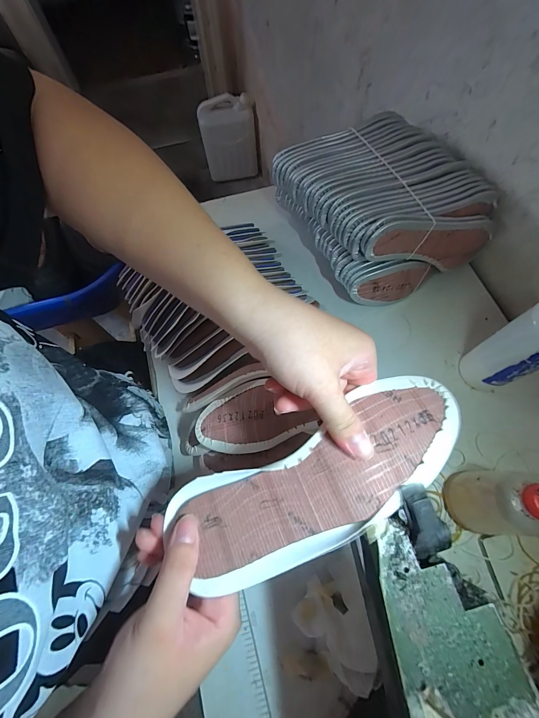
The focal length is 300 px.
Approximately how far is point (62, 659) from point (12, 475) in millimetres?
132

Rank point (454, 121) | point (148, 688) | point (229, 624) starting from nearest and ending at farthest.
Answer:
point (148, 688) → point (229, 624) → point (454, 121)

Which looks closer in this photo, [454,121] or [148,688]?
[148,688]

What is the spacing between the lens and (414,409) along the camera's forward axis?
0.22 metres

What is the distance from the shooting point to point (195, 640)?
7.31 inches

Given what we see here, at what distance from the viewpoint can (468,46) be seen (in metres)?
0.38

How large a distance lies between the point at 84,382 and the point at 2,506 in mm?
134

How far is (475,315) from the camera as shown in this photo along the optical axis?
1.444 feet

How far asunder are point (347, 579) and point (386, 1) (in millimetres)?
831

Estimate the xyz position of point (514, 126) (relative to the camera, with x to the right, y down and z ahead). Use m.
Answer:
(0.291, -0.277, 0.358)

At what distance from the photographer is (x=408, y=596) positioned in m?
0.18

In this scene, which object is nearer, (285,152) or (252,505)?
(252,505)

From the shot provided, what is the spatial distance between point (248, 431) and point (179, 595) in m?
0.17

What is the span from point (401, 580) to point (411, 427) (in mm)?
93

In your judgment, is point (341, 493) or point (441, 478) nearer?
point (341, 493)

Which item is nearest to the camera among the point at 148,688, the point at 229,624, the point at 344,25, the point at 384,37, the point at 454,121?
the point at 148,688

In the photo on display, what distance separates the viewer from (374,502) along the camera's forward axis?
7.49 inches

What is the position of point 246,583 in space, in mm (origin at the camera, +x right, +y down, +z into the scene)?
(-15, 149, 200)

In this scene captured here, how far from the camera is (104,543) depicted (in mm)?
236

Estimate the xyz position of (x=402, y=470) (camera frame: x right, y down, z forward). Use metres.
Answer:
(0.088, 0.074, 0.198)

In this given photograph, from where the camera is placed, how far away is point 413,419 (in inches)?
8.54

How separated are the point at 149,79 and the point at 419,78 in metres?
1.67

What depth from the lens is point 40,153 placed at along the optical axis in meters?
0.21
